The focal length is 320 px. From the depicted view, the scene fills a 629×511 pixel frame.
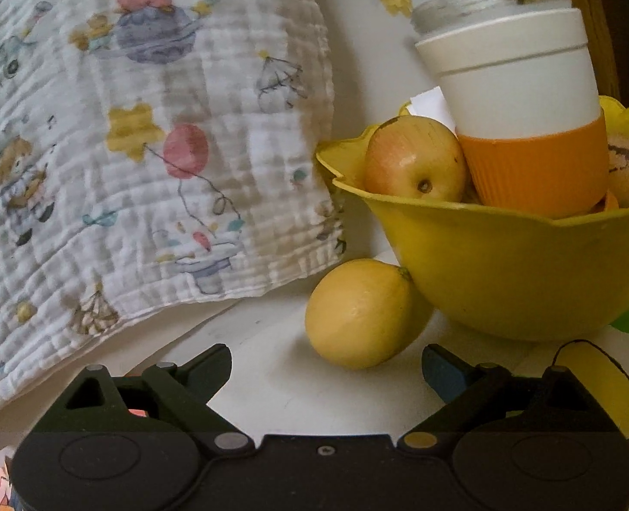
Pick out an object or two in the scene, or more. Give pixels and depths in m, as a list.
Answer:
- printed white blanket (129, 144): 0.132 m
- reddish-yellow apple (414, 157): 0.141 m
- yellow lemon-like fruit (360, 314): 0.150 m
- yellow bowl (517, 270): 0.095 m

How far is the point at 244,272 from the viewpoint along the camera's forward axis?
0.569ft

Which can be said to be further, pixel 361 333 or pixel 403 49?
pixel 403 49

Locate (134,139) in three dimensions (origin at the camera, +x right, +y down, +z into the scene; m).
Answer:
(-0.088, -0.057, 0.132)

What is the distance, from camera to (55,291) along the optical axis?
0.460ft

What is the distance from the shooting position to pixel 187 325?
0.205 metres

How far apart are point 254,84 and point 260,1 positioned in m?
0.048

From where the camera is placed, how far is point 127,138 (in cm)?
13.1

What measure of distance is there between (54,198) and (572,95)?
24.3 centimetres

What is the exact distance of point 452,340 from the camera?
0.164 metres

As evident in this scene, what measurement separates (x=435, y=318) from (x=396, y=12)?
20.6cm

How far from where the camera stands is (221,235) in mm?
162

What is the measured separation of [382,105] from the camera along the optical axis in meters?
0.216

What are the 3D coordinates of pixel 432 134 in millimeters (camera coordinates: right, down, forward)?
(58, -60, 144)

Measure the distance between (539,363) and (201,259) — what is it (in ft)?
0.606

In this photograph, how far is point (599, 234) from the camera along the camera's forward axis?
2.61 inches

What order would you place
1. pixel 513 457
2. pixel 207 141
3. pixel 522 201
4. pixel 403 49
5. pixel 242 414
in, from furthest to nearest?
pixel 403 49, pixel 242 414, pixel 207 141, pixel 522 201, pixel 513 457

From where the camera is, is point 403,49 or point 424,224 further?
point 403,49
